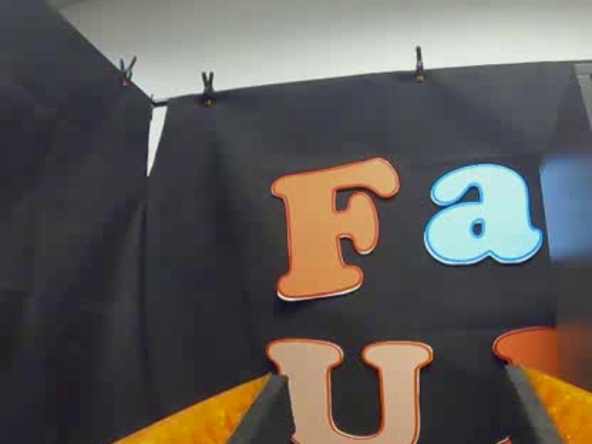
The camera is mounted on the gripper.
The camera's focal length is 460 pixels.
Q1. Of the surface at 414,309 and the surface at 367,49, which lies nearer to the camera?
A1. The surface at 414,309 is closer.

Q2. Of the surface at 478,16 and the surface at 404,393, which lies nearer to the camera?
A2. The surface at 404,393 is closer.

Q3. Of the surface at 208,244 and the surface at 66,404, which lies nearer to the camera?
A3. The surface at 66,404 is closer.

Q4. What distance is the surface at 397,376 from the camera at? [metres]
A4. 0.762 metres or so.

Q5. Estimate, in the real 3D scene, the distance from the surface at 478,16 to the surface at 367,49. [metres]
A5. Roughly 0.496 metres in a straight line.

